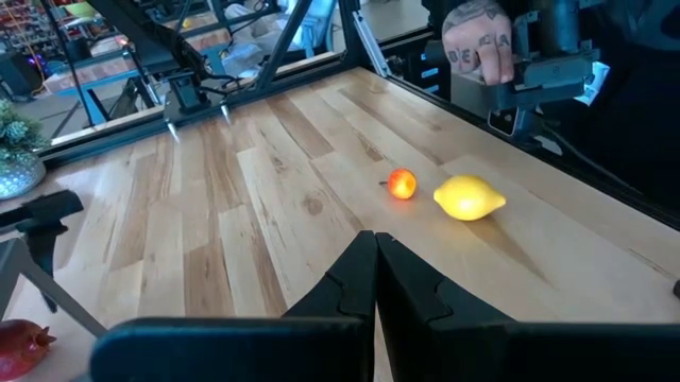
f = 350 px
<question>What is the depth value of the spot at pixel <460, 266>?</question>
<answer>Approximately 0.297 meters.</answer>
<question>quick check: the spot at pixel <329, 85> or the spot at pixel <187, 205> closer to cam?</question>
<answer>The spot at pixel <187, 205>, I think.</answer>
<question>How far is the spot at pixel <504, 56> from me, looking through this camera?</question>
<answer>Close to 0.293 meters.</answer>
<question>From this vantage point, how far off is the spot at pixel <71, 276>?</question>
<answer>That's 0.386 meters.</answer>
